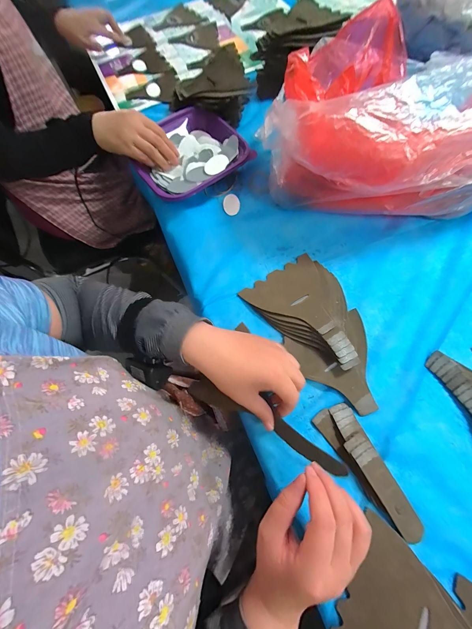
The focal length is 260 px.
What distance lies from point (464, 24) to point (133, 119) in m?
0.647

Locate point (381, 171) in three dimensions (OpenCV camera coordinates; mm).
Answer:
(181, -178, 327)

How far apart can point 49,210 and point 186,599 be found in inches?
33.33

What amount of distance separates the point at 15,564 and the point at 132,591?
0.258 ft

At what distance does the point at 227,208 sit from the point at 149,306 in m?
0.243

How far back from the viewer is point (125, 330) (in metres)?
0.333

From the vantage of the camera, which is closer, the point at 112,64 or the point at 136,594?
the point at 136,594

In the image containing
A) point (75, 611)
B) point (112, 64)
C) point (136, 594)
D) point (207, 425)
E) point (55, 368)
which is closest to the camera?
point (75, 611)

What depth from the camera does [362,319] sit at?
1.225 ft

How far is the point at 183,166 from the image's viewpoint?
47.5cm

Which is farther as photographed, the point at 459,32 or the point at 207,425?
the point at 459,32

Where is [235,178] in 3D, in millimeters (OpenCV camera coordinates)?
(-1, -254, 490)

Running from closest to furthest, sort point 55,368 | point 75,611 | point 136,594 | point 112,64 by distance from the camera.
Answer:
point 75,611
point 136,594
point 55,368
point 112,64

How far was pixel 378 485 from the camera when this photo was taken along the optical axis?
29.0 cm

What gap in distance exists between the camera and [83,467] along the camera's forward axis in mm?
194

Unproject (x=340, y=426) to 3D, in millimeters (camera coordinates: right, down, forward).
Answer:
(126, 135, 315)

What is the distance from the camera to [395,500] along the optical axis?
0.285m

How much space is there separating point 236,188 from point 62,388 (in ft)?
1.381

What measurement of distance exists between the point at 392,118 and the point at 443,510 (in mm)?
445

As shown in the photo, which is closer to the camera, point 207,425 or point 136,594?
point 136,594

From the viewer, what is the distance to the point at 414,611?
24.4cm

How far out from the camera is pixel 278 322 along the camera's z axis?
14.52 inches

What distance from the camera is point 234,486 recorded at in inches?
15.61
